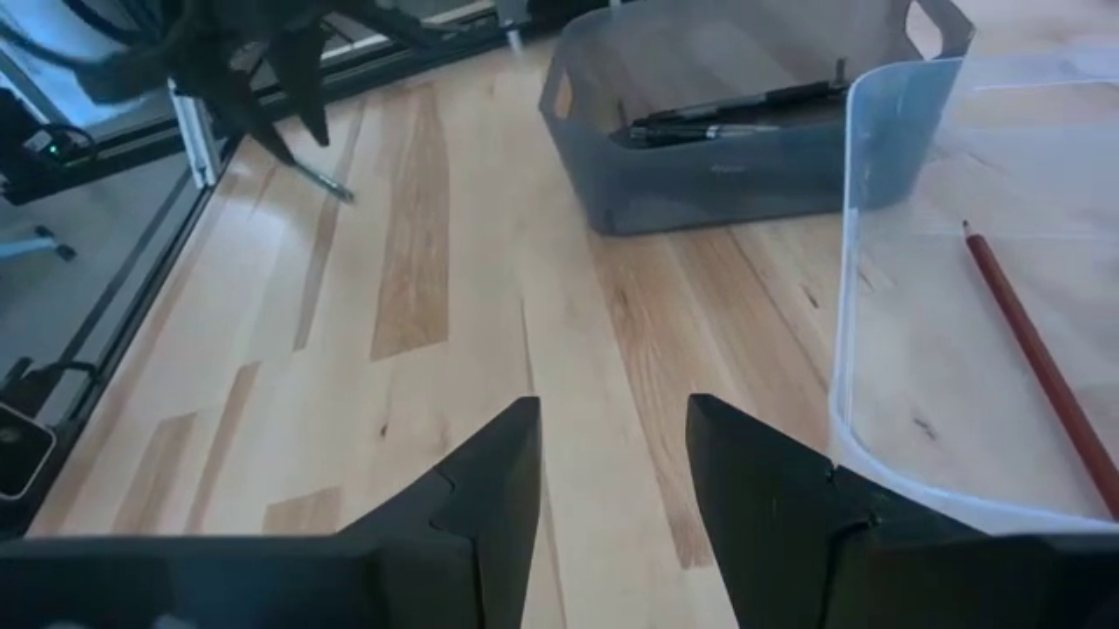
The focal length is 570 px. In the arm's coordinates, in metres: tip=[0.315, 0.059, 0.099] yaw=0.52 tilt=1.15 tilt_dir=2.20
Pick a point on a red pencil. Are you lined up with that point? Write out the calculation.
Red pencil: at (1032, 357)
Going straight down, the gripper lands at: (669, 611)
Gap right in the picture ≈ 0.150 m
Gap up in the picture ≈ 0.079 m
Picture right, in the arm's axes = (cos(yaw), sin(yaw)) = (cos(0.52), sin(0.52)) = (0.868, 0.497)
Picture up, in the arm's axes = (-sin(yaw), cos(yaw)) = (-0.497, 0.868)
Move = gap right × picture right + gap up × picture up = 0.150 × (0.868, 0.497) + 0.079 × (-0.497, 0.868) = (0.091, 0.143) m
Goal = tip + move = (0.315, 0.059) + (0.091, 0.143) = (0.406, 0.202) m
Length of the move = √(0.091² + 0.143²) = 0.169 m
Lined up (within 0.02 m)? 0.169 ≥ 0.02, so no
